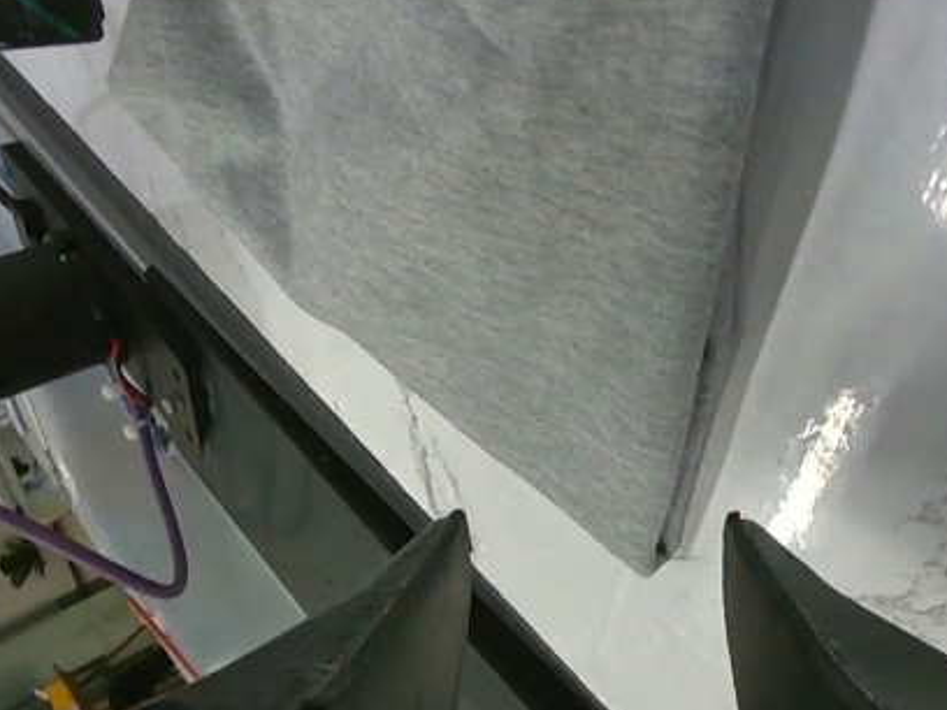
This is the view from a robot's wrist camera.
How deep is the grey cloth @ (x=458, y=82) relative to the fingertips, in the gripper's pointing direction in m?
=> 0.056m
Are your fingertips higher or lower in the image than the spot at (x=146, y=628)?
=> higher
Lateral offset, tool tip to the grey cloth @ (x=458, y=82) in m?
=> left 0.022m
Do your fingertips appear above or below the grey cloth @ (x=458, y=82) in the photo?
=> below
